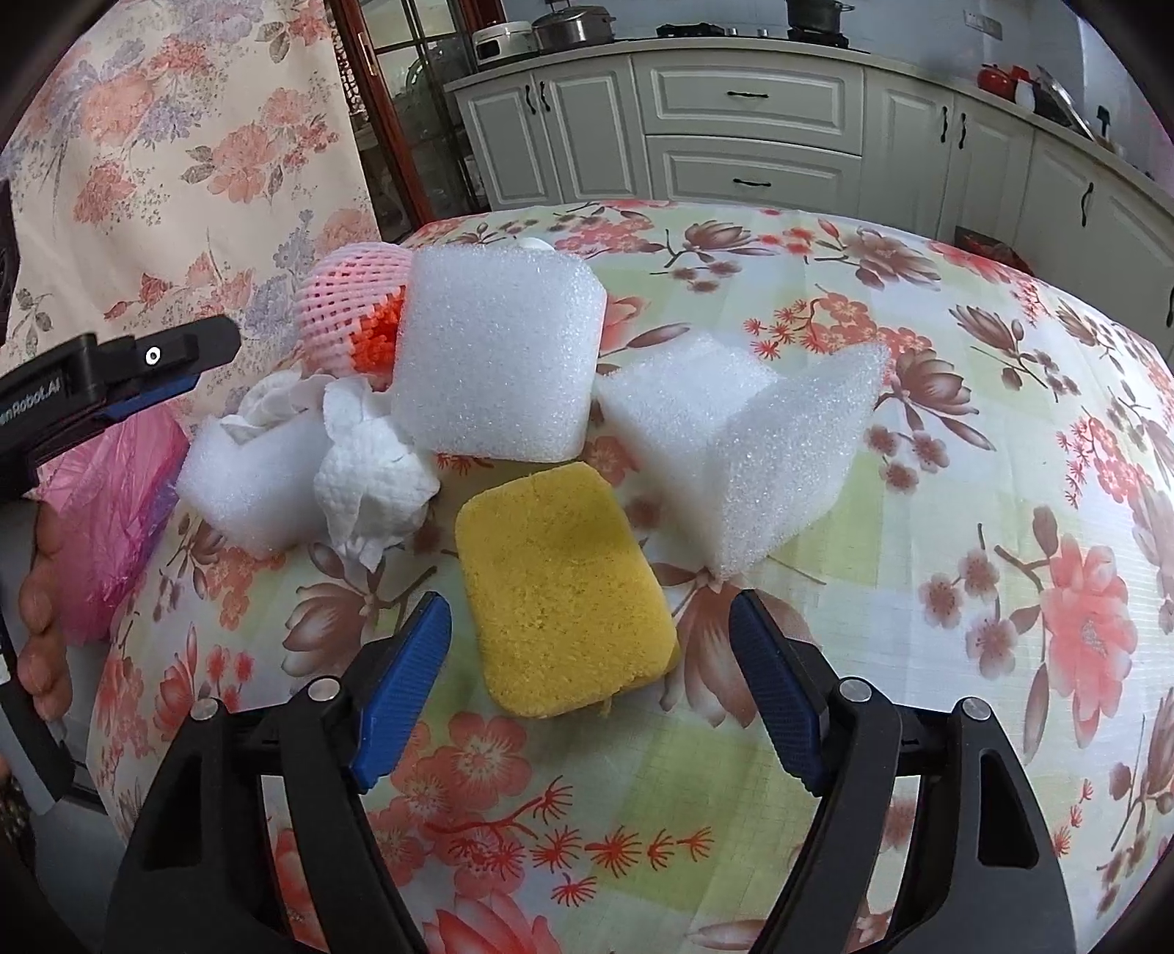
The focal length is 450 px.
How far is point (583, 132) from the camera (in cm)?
126.2
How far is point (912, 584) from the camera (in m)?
0.120
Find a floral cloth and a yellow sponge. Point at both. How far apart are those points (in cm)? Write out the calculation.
Floral cloth: at (690, 806), depth ≈ 9.9 cm
Yellow sponge: at (572, 621), depth ≈ 10.6 cm
Offset in the image plane ≈ 6.4 cm
Depth offset = 10.6 − 9.9 = 0.7 cm
Straight-line distance = √(offset in the image plane² + depth offset²) = √(6.4² + 0.7²) = 6.4 cm
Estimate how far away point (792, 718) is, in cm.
7.1
